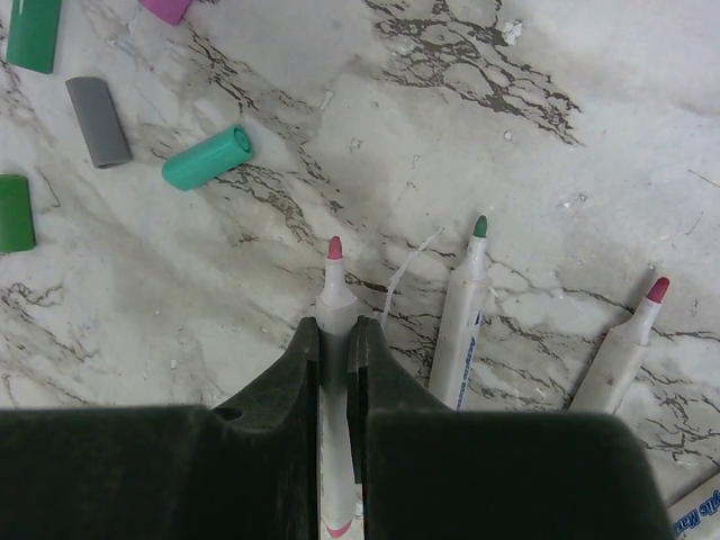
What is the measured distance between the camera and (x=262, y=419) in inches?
2.75

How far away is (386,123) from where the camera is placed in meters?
0.143

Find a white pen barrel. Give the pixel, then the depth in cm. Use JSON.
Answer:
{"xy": [332, 287], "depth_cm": 13.3}

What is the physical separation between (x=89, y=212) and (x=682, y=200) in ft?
0.687

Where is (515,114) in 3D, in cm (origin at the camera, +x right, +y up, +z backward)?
(4.7, 4.8, -13.4)

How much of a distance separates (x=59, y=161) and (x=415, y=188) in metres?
0.141

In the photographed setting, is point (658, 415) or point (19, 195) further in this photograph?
point (19, 195)

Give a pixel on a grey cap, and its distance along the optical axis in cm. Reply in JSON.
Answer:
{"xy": [98, 122], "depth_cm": 15.6}

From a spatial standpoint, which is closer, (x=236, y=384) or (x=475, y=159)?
(x=475, y=159)

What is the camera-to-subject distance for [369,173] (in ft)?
0.486

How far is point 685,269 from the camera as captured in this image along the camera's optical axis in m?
0.134

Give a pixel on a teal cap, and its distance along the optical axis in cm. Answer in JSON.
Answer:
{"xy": [209, 156], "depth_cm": 14.9}

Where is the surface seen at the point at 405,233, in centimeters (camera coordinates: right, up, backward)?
(1.5, 1.3, -15.1)

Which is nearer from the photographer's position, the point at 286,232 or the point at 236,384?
the point at 286,232

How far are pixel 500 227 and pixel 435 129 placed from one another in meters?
0.037

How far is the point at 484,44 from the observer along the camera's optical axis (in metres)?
0.131

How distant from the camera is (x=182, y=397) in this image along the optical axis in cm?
19.0

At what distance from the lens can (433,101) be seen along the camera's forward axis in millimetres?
138

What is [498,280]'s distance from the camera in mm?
148

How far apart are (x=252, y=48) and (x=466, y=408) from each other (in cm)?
14.9
